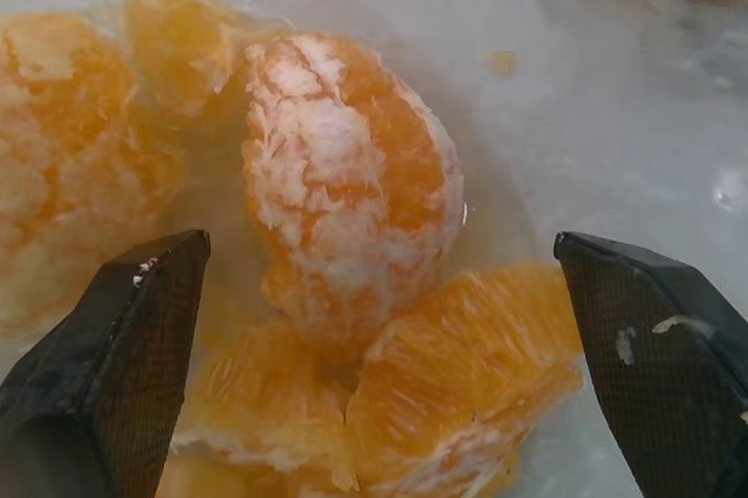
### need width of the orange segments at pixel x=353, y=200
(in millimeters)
38 mm.

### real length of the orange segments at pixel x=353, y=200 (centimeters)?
5 cm.

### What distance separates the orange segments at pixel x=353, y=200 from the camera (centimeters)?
9 cm.

